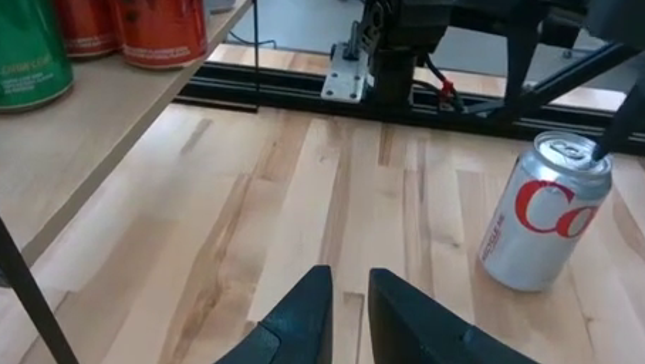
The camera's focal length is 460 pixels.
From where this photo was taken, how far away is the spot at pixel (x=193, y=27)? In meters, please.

~0.331 m

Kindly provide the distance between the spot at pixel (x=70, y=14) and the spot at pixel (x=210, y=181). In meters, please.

~0.202 m

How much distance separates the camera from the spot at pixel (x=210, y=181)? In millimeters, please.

~474 mm

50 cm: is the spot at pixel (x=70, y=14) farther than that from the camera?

no

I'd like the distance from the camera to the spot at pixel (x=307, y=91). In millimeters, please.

~606 mm

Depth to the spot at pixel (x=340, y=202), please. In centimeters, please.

~46.2 cm

